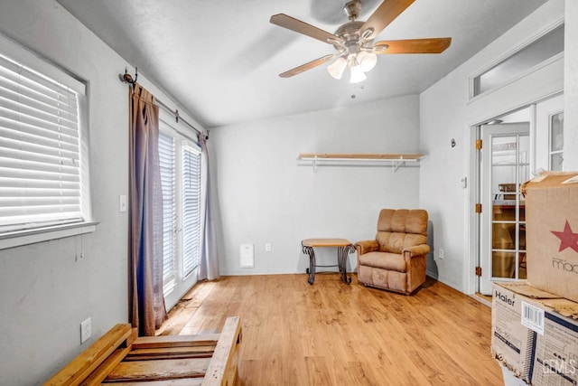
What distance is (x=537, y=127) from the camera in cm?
225

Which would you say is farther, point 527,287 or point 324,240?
point 324,240

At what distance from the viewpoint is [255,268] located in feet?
12.8

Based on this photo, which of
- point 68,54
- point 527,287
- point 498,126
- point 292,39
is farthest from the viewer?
point 498,126

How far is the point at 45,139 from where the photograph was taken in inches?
49.7

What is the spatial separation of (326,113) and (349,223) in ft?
6.08

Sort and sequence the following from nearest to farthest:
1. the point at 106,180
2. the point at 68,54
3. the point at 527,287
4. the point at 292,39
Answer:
the point at 527,287 < the point at 68,54 < the point at 106,180 < the point at 292,39

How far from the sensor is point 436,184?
3619 mm

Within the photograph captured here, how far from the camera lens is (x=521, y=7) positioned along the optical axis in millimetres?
2062

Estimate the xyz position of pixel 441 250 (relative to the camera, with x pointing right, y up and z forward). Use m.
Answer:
(2.20, -0.83, 3.50)

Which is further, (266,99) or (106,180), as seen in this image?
(266,99)

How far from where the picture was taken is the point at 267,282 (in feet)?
11.7

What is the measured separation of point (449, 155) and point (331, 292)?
2457 millimetres

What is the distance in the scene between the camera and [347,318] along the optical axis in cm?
248

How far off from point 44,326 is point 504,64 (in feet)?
14.8

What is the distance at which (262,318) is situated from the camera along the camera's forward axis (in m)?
2.50

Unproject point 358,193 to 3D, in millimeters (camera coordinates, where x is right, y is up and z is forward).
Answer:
(1157, -15, 4012)

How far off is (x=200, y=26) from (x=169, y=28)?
0.66ft

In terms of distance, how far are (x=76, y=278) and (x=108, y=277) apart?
0.28 metres

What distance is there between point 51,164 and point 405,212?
3818 millimetres

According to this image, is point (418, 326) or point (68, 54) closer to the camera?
point (68, 54)

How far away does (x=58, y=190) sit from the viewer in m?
1.34

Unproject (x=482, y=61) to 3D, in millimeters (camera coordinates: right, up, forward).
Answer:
(2176, 1471, 2727)
